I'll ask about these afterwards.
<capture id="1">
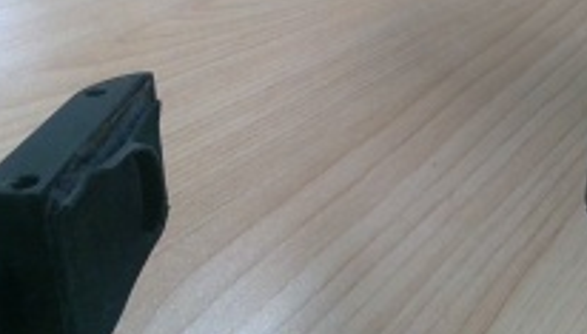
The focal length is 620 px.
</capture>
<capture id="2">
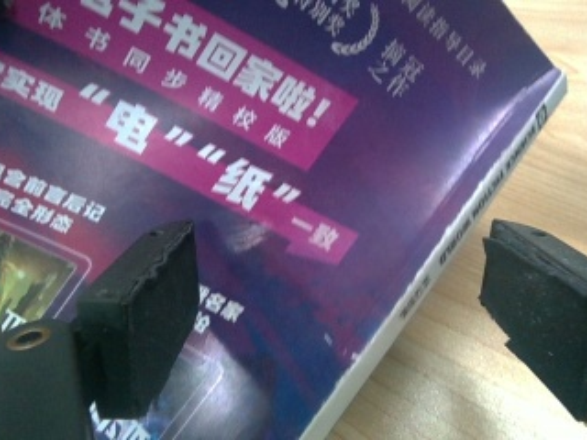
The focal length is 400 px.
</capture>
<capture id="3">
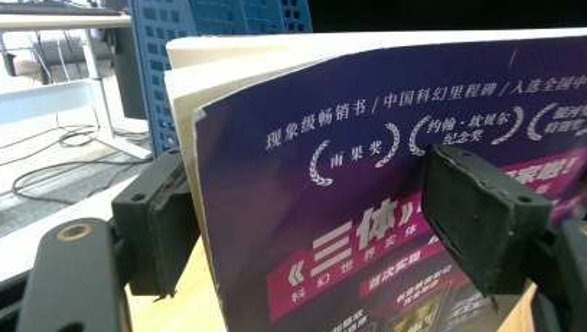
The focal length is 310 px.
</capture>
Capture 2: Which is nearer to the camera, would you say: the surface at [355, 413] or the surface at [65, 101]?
That would be the surface at [65, 101].

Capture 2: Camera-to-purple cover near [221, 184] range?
Looks like 10.9 cm.

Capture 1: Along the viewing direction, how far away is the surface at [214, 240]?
Close to 19.7 cm.

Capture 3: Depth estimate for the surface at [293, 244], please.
Looks like 10.1 cm.

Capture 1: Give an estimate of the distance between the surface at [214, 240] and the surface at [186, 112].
Looks like 5.8 cm.

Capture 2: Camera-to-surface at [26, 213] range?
It's 10.5 cm away.

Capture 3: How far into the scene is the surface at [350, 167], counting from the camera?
That's 9.9 cm.

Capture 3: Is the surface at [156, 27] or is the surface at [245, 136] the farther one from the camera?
The surface at [156, 27].

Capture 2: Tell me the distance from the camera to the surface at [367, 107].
Looks like 11.2 cm.

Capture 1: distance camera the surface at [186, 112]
Somewhere near 23.3 cm.

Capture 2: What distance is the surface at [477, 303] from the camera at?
Depth: 14.0 cm.

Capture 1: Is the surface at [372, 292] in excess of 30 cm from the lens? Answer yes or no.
No.

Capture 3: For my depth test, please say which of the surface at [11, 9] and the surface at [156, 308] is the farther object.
I think the surface at [11, 9].

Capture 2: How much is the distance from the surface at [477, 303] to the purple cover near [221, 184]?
My estimate is 9.9 cm.

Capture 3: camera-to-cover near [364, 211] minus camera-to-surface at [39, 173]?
About -141.0 cm.

